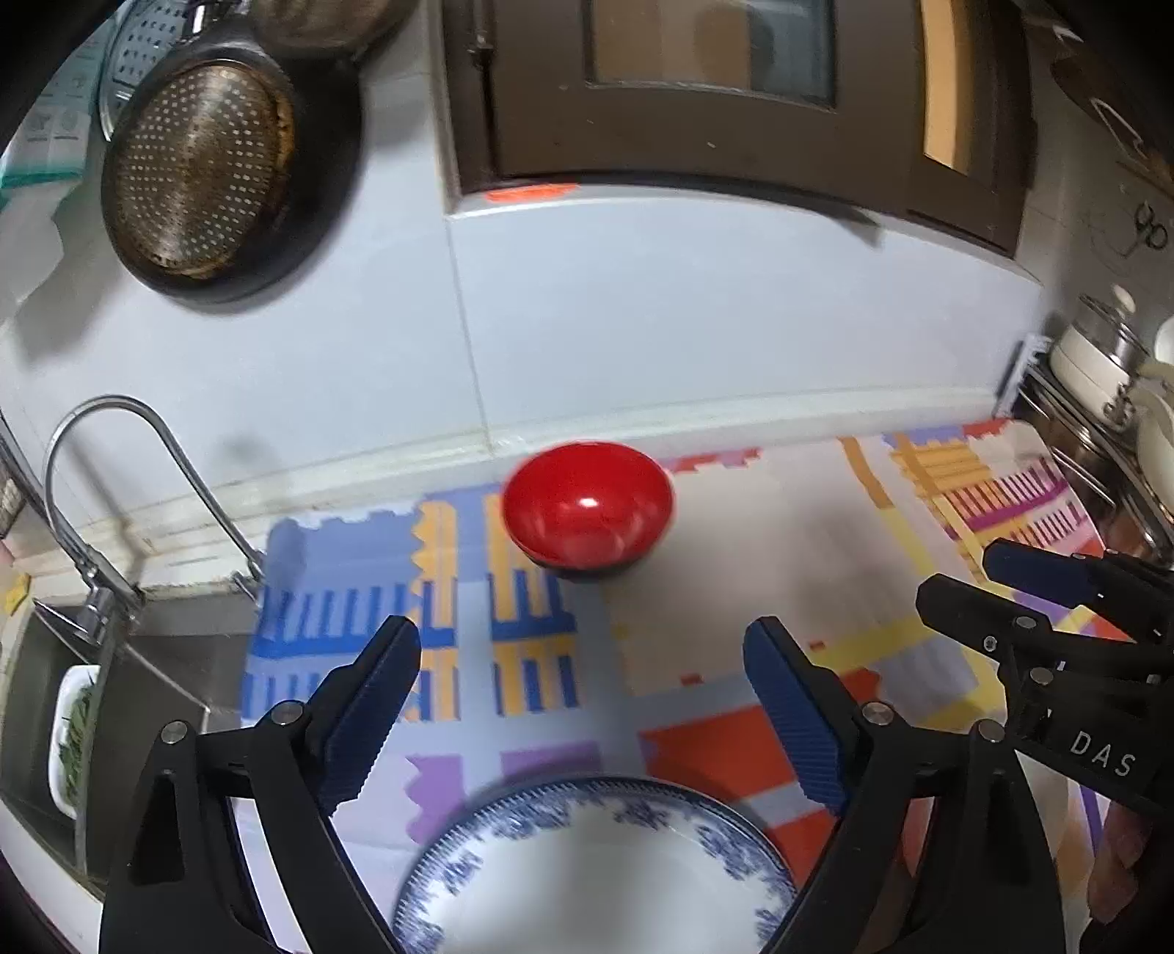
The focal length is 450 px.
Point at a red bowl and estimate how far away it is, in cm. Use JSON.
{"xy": [580, 508], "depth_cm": 35.6}
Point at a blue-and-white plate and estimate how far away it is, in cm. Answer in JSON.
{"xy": [580, 866], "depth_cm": 18.4}
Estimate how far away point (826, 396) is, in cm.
41.0
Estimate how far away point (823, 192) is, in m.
0.25
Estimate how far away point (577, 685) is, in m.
0.28
